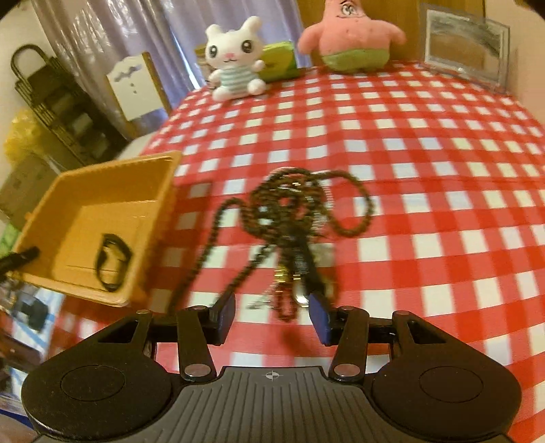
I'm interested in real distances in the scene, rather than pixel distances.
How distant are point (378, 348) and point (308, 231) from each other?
0.423 ft

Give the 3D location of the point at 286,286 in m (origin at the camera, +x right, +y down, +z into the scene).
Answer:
(0.013, 0.046, 0.227)

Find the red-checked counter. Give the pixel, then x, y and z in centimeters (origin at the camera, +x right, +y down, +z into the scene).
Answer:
[425,170], at (18.7, -7.8, 26.1)

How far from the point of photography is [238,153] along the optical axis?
37.6 centimetres

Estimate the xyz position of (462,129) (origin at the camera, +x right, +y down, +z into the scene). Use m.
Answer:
(0.296, -0.164, 0.288)

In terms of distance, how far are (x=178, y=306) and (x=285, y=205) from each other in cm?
15.7

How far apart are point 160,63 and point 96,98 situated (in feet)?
2.62

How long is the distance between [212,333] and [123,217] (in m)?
0.33

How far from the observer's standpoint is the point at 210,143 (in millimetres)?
418

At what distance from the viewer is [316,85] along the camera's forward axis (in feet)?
1.53

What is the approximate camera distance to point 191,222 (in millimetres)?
311

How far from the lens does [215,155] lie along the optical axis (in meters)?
0.39

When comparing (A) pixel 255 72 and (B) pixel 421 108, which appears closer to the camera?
(B) pixel 421 108

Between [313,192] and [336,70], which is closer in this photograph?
[313,192]

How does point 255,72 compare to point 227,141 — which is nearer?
point 227,141

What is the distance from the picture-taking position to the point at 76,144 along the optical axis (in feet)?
4.83

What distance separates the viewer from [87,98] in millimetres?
1489

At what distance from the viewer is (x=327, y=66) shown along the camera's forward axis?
1.701 feet

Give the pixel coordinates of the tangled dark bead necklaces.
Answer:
[293, 211]
